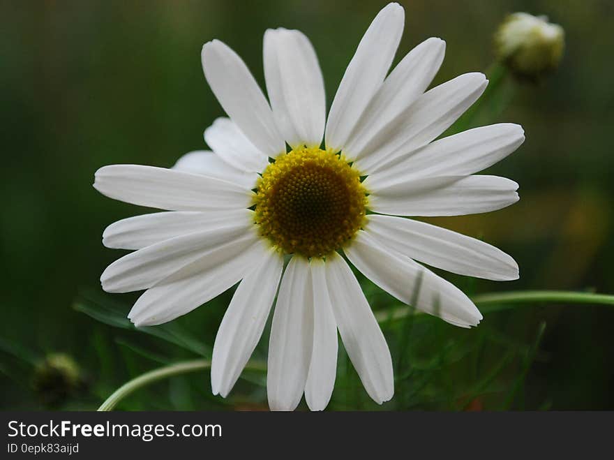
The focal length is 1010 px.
Query: What's the actual width across the flower disc florets at pixel 310,202?
Result: Maybe 0.012 m.
Query: What's the length of the vector from the flower bud at pixel 529,45 to the white petal at pixel 454,155?
Result: Somewhere around 0.028 m.
Query: Report the longest visible dimension of the white petal at pixel 454,155.
Result: It measures roughly 0.016 m.
Query: Looking at this photo, what's the depth of the flower bud at pixel 529,45?
Result: Depth: 0.121 m.
Query: Camera-to-white petal at pixel 454,155 range?
Result: Its depth is about 0.100 m.
Query: Range to the flower disc florets at pixel 310,202?
Result: The depth is 0.110 m.
